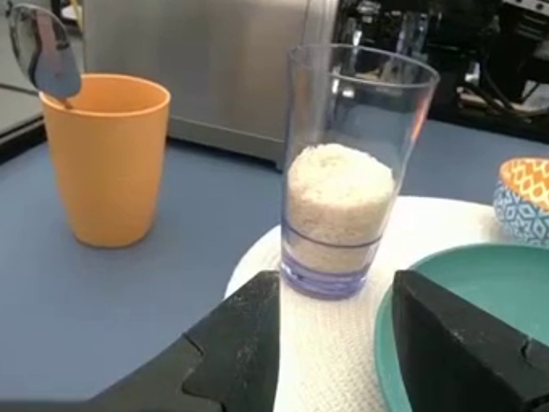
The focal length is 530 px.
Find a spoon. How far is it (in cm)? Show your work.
Position in the image: (55, 52)
Edges: (14, 59), (70, 40)
Size in pixels = sqrt((70 - 14)^2 + (59 - 40)^2) = 59 px
True size: about 3.3 cm
Distance = focal length * true size / size in pixels = 530 * 3.3 / 59 = 29.6 cm
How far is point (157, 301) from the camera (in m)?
0.329
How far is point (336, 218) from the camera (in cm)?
31.5
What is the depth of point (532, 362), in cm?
6.7
